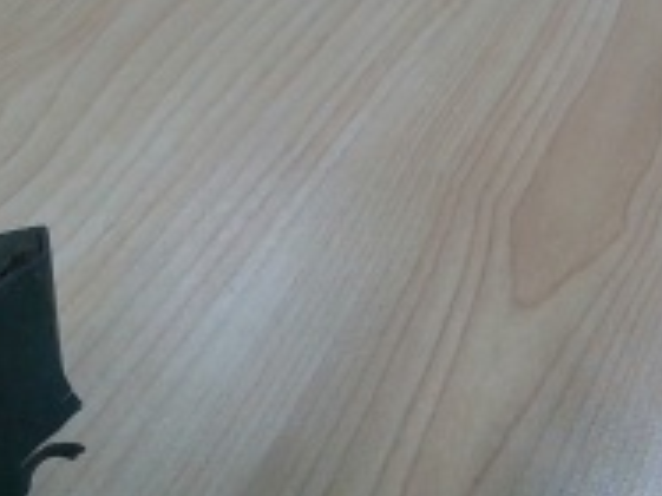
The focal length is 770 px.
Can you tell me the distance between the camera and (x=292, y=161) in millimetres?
177

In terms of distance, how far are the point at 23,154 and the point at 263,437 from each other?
9.1 centimetres

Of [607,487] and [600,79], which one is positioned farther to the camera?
[600,79]

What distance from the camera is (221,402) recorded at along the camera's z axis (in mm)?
139

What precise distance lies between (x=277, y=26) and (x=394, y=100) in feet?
0.139

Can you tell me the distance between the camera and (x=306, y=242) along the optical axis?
6.40 inches

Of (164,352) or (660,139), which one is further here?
(660,139)

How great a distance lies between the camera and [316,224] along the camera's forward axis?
165mm

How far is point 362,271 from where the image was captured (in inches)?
6.23

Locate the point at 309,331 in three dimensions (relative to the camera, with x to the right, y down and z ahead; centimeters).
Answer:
(-0.4, 1.6, 14.9)

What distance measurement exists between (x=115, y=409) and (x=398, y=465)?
51 millimetres

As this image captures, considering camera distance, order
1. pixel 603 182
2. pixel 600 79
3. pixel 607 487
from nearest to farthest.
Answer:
pixel 607 487
pixel 603 182
pixel 600 79

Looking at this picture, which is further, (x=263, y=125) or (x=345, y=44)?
(x=345, y=44)

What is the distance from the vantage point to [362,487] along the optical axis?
0.426ft

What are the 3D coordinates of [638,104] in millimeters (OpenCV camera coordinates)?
(77, -36, 193)

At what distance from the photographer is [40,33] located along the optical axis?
0.204m

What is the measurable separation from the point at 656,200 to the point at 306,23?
0.102 meters

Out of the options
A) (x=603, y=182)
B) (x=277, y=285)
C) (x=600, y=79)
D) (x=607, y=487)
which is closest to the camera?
(x=607, y=487)

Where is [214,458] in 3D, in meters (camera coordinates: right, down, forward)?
(-0.020, 0.036, 0.132)

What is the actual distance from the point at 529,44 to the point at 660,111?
3.9 cm

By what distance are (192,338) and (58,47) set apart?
3.91 inches

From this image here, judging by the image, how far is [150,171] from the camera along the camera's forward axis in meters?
0.174

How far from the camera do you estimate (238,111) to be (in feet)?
0.614
